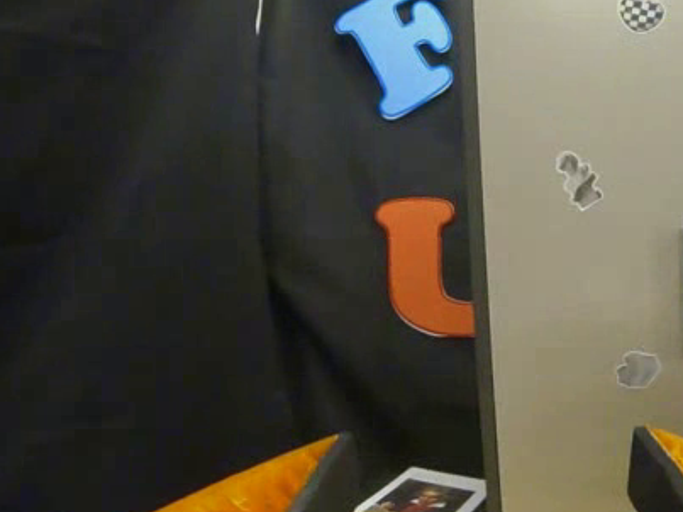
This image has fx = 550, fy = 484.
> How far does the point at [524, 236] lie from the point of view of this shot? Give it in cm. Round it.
54 centimeters from the camera.
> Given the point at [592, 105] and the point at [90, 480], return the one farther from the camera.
I'd go with the point at [90, 480].
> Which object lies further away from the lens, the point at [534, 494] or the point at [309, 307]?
The point at [309, 307], by depth.
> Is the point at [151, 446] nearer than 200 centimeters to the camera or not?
Yes.
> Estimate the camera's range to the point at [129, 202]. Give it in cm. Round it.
Estimated at 94 centimeters.
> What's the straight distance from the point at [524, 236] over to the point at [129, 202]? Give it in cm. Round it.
Around 72 centimeters, point to point.
